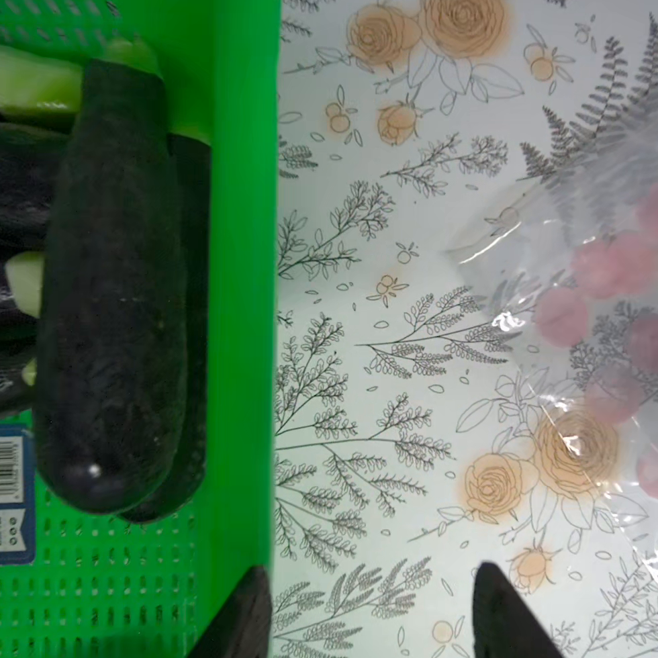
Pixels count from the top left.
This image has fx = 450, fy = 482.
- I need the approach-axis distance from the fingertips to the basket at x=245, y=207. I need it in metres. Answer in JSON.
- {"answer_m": 0.046}
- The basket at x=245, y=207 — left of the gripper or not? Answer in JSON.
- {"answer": true}
